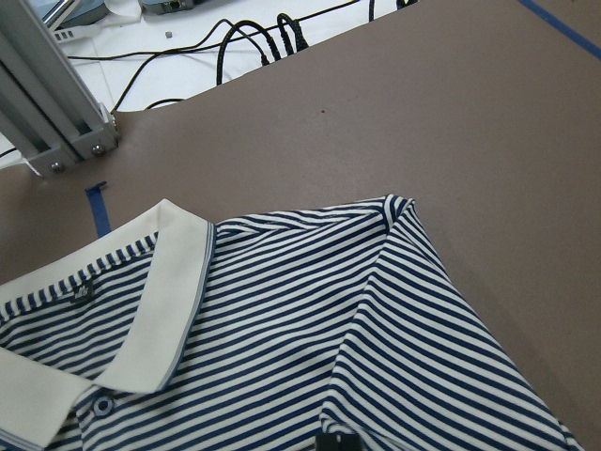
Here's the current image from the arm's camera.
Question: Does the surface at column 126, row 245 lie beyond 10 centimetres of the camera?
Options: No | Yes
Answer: Yes

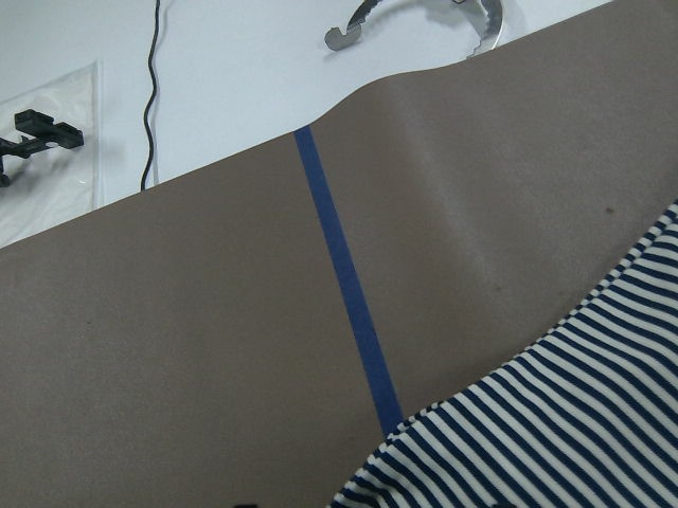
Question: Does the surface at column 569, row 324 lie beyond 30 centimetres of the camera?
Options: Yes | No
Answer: No

